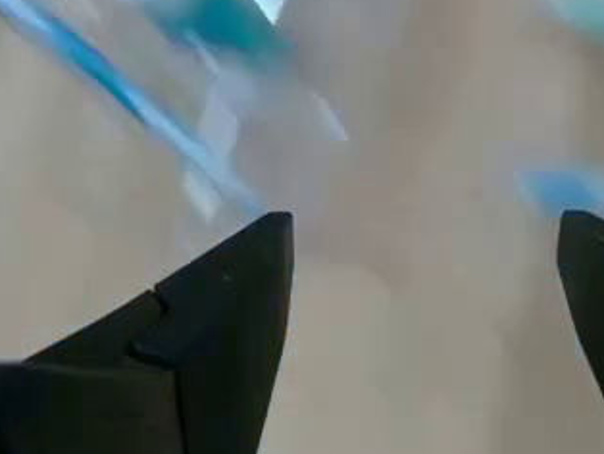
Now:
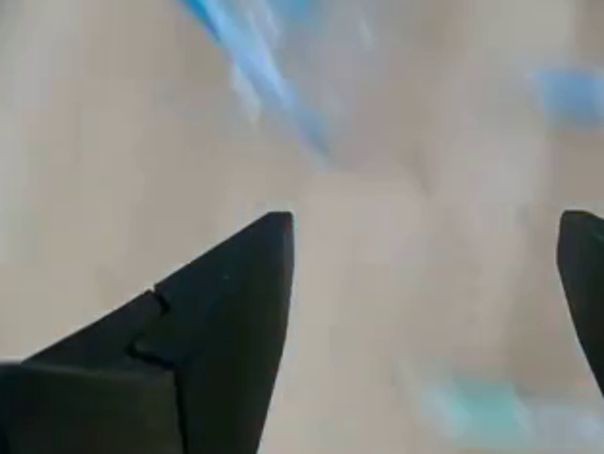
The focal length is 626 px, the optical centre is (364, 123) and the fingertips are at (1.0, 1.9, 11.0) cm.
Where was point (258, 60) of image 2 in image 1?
[206, 159]
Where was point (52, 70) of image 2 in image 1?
out of view
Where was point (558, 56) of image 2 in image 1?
[555, 142]
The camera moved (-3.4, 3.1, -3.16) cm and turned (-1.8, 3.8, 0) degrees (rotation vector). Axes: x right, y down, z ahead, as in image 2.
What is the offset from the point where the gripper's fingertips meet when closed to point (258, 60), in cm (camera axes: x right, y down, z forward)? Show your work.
In image 1: (206, 159)
Lens distortion: small
With the camera's turn undone = (206, 159) rotated by (1.8, -3.8, 0) degrees = (161, 140)
Disparity in x = 161 - 258 = -97 px
Pixels from centre = 161 - 364 = -203 px
Depth = (focal length · move right - pixels from centre · move ahead) / disparity = (626 · (-3.4) - (-203) · (-3.16)) / (-97) = (-2128.4 - 641.48) / (-97) = -2769.88 / (-97) = 28.6 cm
Right of the camera = (x - centre x) · depth / focal length = (258 - 364) · 28.6 / 626 = -4.8 cm
Down from the camera = (y - centre y) · depth / focal length = (60 - 123) · 28.6 / 626 = -2.9 cm
From the fingertips = (right, down, depth) - fingertips = (-4.8, -2.9, 28.6) - (1.0, 1.9, 11.0) = (-5.8, -4.8, 17.6) cm
Between the fingers? no
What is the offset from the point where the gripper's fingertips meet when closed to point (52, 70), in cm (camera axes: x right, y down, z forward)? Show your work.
In image 1: out of view, so can't triangulate
Depth ≈ 29.8 cm
Right of the camera ≈ -15.0 cm
Down from the camera ≈ -2.6 cm
From the fingertips = (right, down, depth) - fingertips = (-15.0, -2.6, 29.8) - (1.0, 1.9, 11.0) = (-16.0, -4.5, 18.8) cm
Between the fingers? no
